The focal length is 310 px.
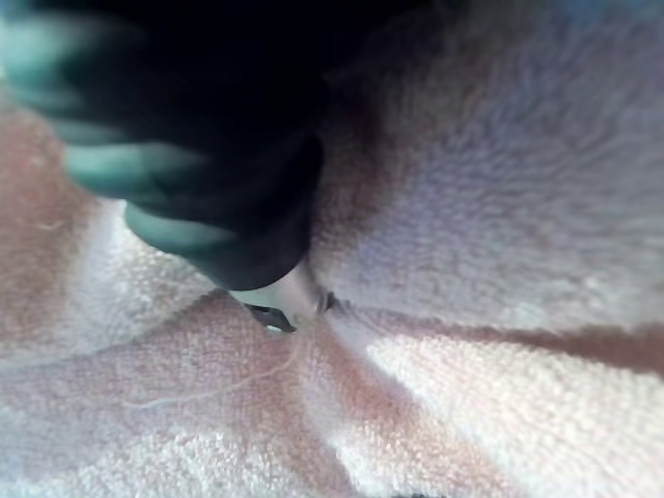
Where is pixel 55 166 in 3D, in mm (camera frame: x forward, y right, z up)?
(77, -67, 23)

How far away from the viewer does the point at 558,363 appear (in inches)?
2.18

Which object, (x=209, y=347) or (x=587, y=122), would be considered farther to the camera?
(x=209, y=347)

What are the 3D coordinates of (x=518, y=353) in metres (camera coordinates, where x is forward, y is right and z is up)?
(0.061, 0.038, -0.018)

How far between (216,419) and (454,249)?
0.080 metres

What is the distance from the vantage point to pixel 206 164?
4.5 cm

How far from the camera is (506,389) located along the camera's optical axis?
6.1 cm

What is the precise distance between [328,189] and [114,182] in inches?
1.44

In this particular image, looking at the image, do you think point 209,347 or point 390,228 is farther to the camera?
point 209,347

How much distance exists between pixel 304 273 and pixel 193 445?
0.061 m

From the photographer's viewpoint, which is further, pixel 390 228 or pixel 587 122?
pixel 390 228

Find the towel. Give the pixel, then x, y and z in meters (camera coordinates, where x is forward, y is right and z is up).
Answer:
[498,208], at (0.052, 0.029, 0.009)

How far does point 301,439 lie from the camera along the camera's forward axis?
9.0cm

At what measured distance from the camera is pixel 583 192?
4.4 cm

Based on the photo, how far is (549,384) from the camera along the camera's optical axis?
0.183 feet

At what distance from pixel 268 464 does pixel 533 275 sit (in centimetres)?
8.3

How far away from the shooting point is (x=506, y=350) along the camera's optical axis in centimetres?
6.2

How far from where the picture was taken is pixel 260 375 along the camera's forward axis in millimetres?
93
